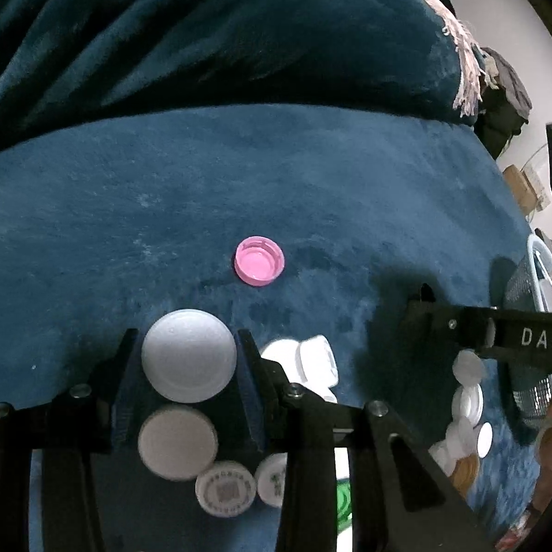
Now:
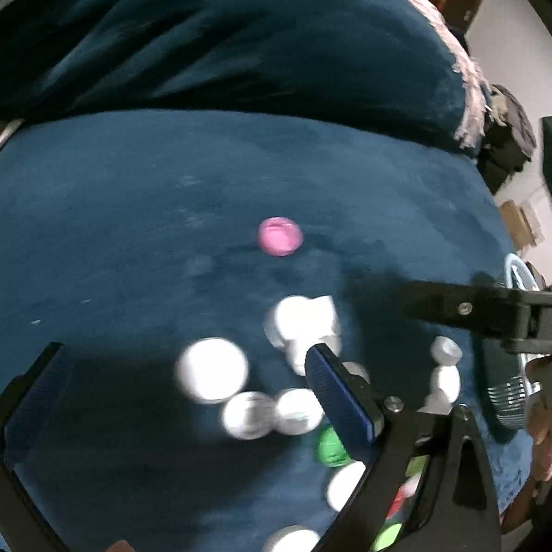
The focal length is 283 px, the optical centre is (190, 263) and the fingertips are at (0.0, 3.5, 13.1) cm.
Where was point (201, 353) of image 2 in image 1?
[162, 425]
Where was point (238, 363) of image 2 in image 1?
[207, 435]
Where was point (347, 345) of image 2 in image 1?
[351, 386]
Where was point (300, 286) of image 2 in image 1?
[289, 321]
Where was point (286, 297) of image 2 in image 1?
[272, 341]
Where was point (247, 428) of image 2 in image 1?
[223, 504]
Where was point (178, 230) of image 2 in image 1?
[134, 268]
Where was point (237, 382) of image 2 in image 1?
[208, 454]
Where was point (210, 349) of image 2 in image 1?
[174, 419]
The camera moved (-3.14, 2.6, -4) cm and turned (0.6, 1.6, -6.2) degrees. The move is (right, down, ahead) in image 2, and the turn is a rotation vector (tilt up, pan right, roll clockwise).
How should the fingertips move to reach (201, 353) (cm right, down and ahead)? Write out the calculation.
In image 1: (162, 425)
Lens distortion: too large to triangulate
Depth by eye ≈ 15.9 cm
Right of the camera = (x − centre x) × depth / focal length = (201 − 190) × 15.9 / 283 = 0.6 cm
Down from the camera = (y − centre y) × depth / focal length = (353 − 263) × 15.9 / 283 = 5.1 cm
Offset = (right, down, depth) − fingertips = (0.6, 5.1, 15.9) − (0.0, 3.5, 13.1) = (0.6, 1.6, 2.8) cm
Would closing now pinch that exact spot? no
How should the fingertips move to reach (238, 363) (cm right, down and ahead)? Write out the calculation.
In image 1: (207, 435)
Lens distortion: too large to triangulate
Depth by eye ≈ 15.7 cm
Right of the camera ≈ 2.8 cm
Down from the camera ≈ 5.9 cm
Offset = (right, down, depth) − fingertips = (2.8, 5.9, 15.7) − (0.0, 3.5, 13.1) = (2.8, 2.4, 2.6) cm
Would closing now pinch that exact spot? no
